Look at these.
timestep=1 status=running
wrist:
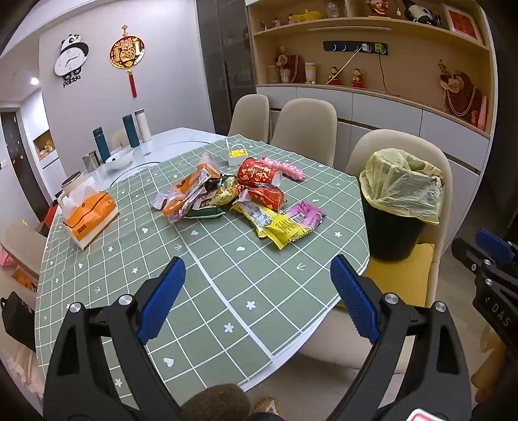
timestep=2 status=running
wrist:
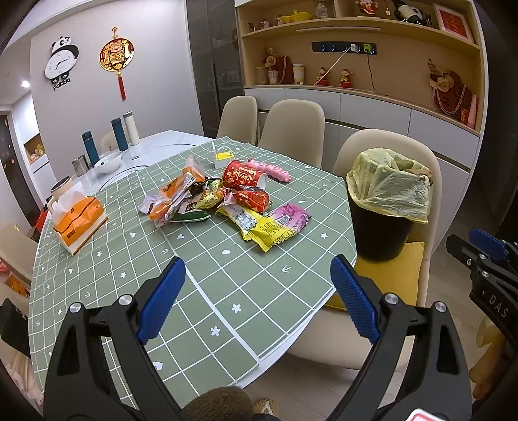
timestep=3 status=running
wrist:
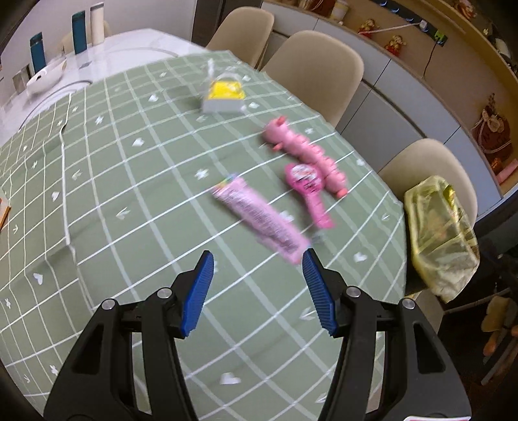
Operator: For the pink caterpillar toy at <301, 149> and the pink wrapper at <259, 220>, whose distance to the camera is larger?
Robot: the pink caterpillar toy
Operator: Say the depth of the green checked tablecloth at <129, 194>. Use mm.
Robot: approx. 186 mm
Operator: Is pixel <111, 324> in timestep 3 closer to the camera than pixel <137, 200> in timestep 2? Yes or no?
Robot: yes
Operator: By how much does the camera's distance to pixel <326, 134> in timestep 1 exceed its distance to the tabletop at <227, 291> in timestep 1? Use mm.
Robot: approx. 726 mm
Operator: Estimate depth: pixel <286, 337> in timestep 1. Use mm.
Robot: approx. 212 mm
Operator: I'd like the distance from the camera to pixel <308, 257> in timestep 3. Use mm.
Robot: approx. 108 mm
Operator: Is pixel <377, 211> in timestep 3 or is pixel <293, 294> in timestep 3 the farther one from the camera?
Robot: pixel <377, 211> in timestep 3
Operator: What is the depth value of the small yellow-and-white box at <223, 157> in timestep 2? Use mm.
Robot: approx. 605 mm
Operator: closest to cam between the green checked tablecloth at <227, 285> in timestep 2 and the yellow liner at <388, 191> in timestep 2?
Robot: the green checked tablecloth
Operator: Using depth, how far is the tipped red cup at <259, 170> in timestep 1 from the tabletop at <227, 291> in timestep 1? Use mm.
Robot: approx. 262 mm
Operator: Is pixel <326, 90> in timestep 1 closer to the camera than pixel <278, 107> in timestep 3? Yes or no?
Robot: no
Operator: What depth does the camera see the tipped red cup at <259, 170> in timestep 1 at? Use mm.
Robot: approx. 431 mm
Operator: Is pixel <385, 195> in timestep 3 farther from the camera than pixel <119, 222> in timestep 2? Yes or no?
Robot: no
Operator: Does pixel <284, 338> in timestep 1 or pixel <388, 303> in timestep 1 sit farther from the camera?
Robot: pixel <284, 338> in timestep 1
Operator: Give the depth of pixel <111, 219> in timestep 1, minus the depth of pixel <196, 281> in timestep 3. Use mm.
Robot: 352 mm
